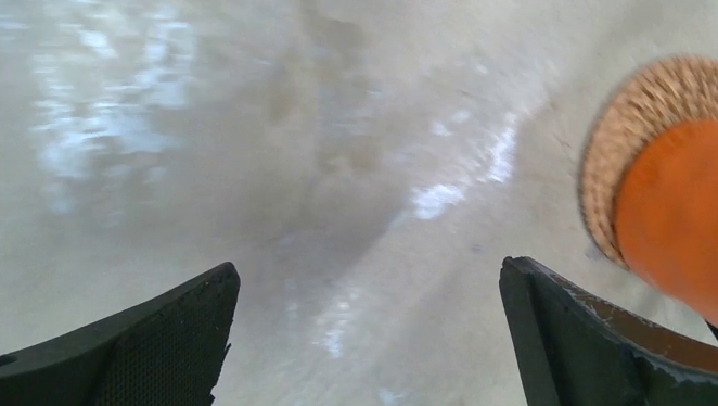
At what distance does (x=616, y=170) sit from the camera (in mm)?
204

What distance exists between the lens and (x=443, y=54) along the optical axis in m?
0.181

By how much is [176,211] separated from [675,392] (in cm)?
16.3

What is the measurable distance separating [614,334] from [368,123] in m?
0.124

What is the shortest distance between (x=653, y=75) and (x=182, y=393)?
21.8 centimetres

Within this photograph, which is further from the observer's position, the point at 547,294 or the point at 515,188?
the point at 515,188

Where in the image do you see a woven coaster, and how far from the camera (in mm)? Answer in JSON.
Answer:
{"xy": [662, 99], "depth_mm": 200}

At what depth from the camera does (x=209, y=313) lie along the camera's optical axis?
0.419ft

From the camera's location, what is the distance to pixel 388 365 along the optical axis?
21.0 cm

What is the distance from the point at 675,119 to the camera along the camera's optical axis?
203 mm

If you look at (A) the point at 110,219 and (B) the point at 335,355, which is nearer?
(A) the point at 110,219

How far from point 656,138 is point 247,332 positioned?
0.199 m

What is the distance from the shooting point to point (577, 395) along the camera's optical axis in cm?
8.9

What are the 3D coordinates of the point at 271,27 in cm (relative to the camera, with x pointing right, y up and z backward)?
(-3.1, 6.3, -16.8)

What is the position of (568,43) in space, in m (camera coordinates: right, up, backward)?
(0.090, 0.068, -0.189)

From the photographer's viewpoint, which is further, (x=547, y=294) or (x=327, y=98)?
(x=327, y=98)

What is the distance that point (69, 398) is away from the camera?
2.93 inches

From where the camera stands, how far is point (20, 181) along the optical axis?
16.7 cm
